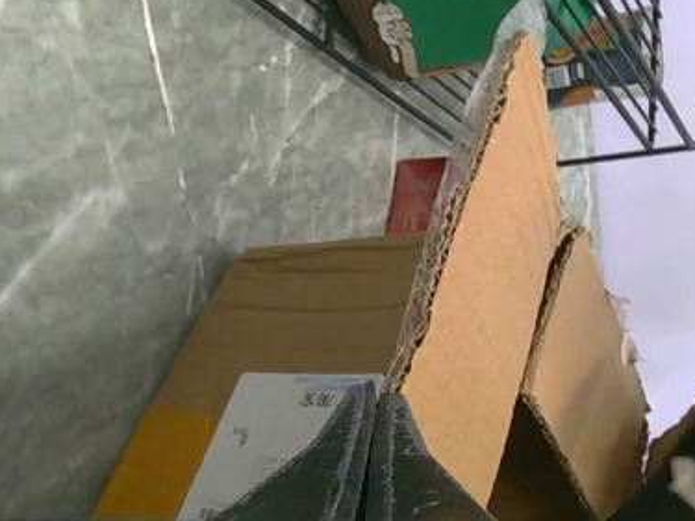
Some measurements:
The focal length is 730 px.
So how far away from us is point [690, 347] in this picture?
845mm
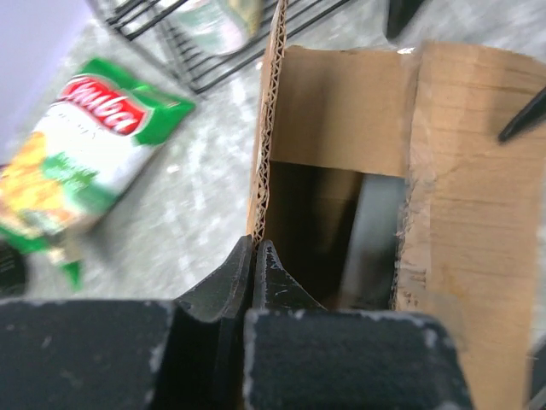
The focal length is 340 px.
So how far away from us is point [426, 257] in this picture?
177mm
